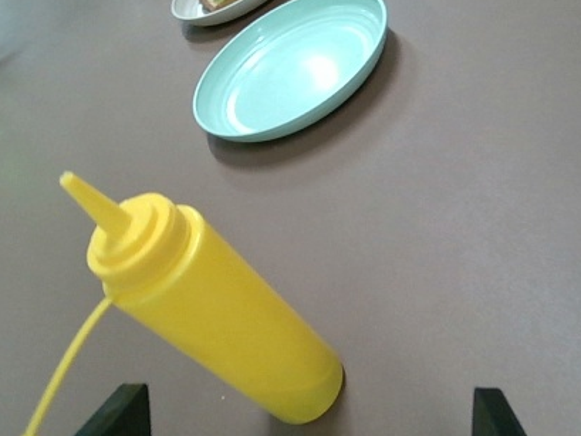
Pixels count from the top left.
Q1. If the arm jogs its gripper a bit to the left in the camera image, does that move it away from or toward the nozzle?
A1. toward

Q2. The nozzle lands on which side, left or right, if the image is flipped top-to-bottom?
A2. left

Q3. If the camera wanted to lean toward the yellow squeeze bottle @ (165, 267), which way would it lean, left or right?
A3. left

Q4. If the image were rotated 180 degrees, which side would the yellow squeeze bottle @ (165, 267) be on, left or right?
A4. right

